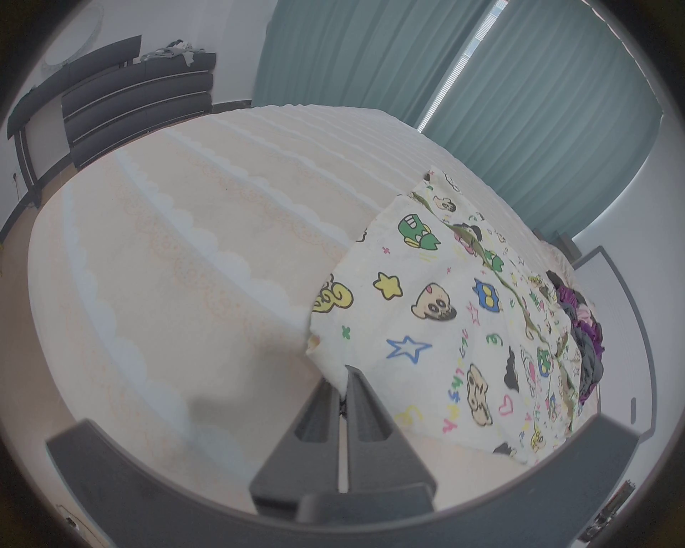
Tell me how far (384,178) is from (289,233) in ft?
0.63

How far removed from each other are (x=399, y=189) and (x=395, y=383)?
0.805ft

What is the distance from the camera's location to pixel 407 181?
11.03 inches

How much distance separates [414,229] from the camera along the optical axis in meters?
0.17

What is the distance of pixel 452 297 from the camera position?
0.15 meters

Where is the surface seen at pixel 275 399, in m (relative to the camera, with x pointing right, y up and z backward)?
(-0.031, -0.060, -0.074)

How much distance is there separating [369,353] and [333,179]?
18.1 cm

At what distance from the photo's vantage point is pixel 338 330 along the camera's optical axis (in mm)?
96

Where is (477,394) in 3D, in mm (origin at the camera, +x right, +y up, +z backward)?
(103, -92, -103)

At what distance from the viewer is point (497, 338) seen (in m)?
0.14

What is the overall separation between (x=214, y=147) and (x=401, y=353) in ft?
0.88

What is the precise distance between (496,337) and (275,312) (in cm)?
19.7

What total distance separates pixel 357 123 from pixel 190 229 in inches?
21.18

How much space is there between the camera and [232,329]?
0.08m

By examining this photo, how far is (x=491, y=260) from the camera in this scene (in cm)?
22.4

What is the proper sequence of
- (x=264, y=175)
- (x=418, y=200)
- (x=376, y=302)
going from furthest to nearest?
(x=418, y=200) → (x=264, y=175) → (x=376, y=302)

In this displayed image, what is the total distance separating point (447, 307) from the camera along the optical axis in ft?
0.45

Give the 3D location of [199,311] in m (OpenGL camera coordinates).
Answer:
(-0.074, -0.020, -0.081)

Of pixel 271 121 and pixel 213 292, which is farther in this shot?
pixel 271 121

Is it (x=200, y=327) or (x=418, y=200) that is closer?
(x=200, y=327)

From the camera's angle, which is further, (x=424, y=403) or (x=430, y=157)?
(x=430, y=157)

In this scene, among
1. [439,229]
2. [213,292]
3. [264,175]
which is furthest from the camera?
[439,229]

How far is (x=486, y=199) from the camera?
55.1cm
